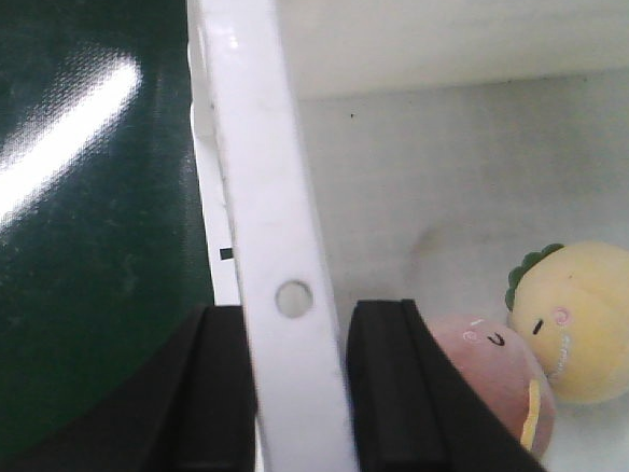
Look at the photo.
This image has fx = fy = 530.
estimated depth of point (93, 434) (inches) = 2.8
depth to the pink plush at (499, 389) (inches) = 9.4
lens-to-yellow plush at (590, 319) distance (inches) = 10.9
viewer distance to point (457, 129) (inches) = 13.5
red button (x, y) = Red button not found.
